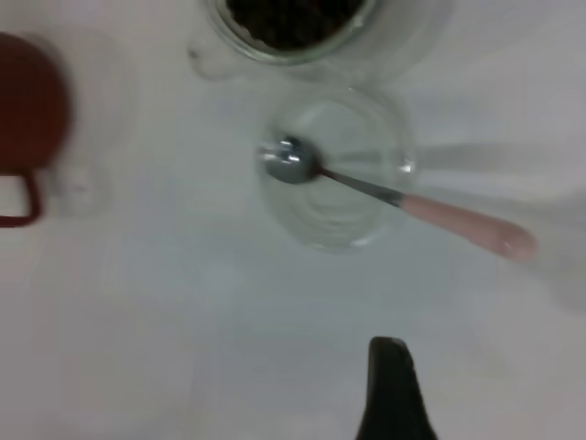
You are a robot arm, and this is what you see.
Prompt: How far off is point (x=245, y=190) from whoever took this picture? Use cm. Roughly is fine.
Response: 33 cm

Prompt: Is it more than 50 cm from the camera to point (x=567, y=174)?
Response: No

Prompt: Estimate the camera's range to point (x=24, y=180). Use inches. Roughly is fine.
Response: 15 in

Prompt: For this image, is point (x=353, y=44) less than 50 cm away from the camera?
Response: Yes

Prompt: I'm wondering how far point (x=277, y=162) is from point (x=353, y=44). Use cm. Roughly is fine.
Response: 7 cm

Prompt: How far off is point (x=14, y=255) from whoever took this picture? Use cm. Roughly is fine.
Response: 44 cm

